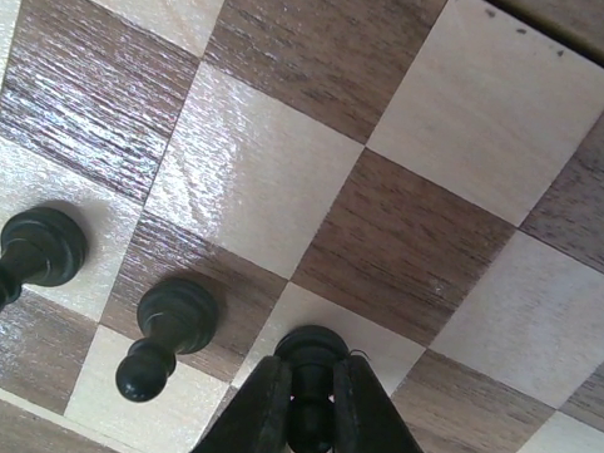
<question>Please determine how far apart the spot at (602,42) and the spot at (325,227) are. I need it in cm.</question>
<answer>Roughly 5.3 cm in a straight line.</answer>
<question>Need depth of the spot at (481,290) from the camera. I need it in cm.</question>
<answer>The depth is 9.1 cm.</answer>
<question>What's the depth to the spot at (178,395) in cm?</question>
<answer>It's about 11.0 cm away.</answer>
<question>What's the camera's distance to the spot at (325,227) in cm?</question>
<answer>8.9 cm.</answer>
<question>Check whether the spot at (234,40) lies at a greater depth than the spot at (33,403).</question>
<answer>no</answer>
<question>How far from the camera would you say the spot at (112,72) is in cm?</question>
<answer>It's roughly 8.3 cm from the lens.</answer>
<question>Find the distance between the spot at (602,42) and the camera. I need it in cm.</question>
<answer>7.2 cm or so.</answer>
